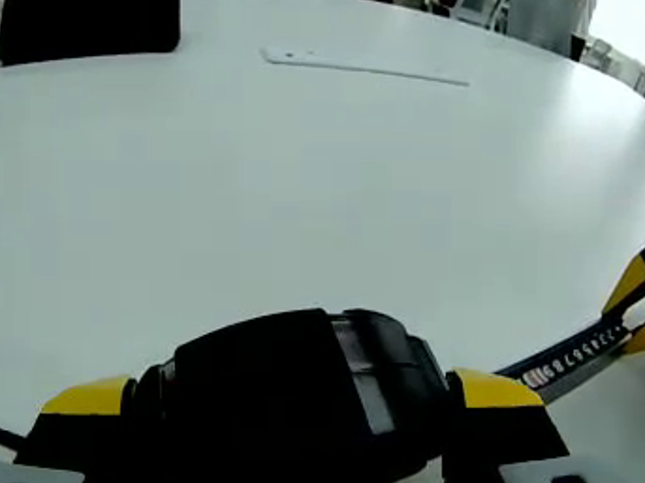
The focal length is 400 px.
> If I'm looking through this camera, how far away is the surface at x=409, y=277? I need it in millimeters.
223 millimetres
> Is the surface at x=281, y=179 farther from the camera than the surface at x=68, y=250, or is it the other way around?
The surface at x=281, y=179
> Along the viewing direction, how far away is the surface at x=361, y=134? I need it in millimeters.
332 millimetres
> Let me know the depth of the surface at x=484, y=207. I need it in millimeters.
290 millimetres
